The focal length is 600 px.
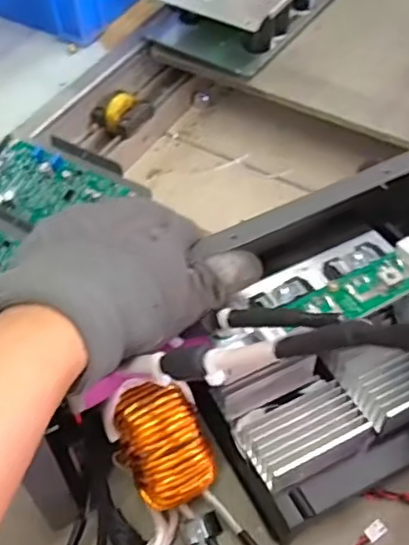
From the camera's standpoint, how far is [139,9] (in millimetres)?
748

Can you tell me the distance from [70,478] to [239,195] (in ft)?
1.292

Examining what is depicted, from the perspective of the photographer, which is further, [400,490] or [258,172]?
[258,172]

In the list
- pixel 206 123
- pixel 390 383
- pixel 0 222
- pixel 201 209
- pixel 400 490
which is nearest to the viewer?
pixel 390 383

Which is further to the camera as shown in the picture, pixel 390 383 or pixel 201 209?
pixel 201 209

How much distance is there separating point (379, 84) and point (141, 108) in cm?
26.3

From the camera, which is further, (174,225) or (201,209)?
(201,209)

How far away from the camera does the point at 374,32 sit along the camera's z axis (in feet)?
2.399

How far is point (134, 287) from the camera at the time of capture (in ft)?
0.876

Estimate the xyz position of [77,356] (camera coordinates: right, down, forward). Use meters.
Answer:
(-0.051, 0.034, 0.238)

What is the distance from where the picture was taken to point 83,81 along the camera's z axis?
679 millimetres

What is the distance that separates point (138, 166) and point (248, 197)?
0.432 feet

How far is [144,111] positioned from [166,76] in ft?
0.318

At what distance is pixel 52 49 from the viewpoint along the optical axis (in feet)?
2.338

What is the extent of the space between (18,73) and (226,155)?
0.255m

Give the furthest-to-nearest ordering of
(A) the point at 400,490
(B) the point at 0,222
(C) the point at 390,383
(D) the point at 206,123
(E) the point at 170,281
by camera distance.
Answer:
(D) the point at 206,123, (B) the point at 0,222, (A) the point at 400,490, (C) the point at 390,383, (E) the point at 170,281

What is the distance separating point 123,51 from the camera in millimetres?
712

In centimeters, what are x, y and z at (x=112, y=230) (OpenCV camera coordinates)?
(-4.4, -2.0, 28.4)

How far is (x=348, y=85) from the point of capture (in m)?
0.676

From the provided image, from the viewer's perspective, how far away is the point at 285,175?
2.275 ft

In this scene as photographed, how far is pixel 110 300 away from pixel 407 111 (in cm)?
50.7

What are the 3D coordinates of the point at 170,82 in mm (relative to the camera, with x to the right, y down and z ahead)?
(-43, -235, 762)

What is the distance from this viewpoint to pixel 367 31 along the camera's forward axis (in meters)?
0.732
